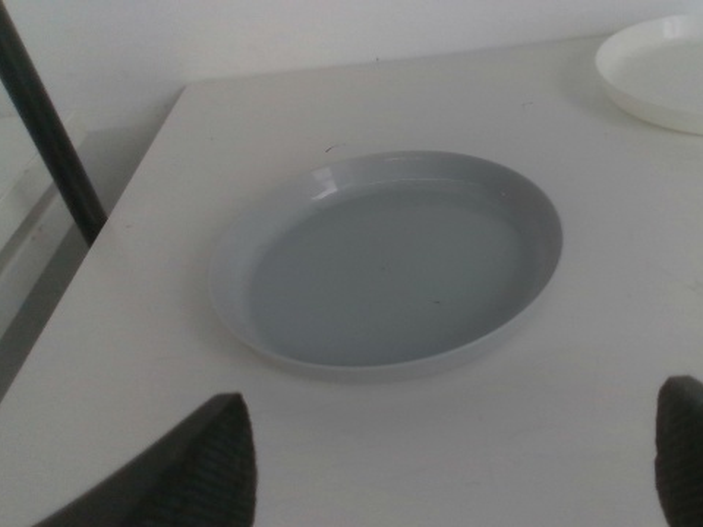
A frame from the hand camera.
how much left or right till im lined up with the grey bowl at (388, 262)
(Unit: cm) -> Left by 3.2 centimetres
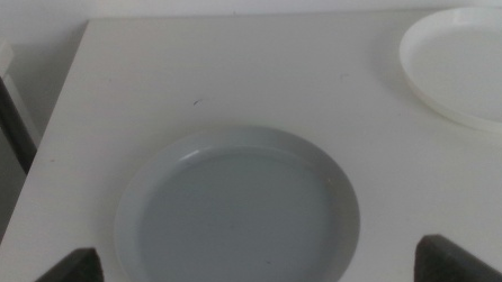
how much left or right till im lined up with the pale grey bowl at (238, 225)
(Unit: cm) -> Left by 1.1 centimetres
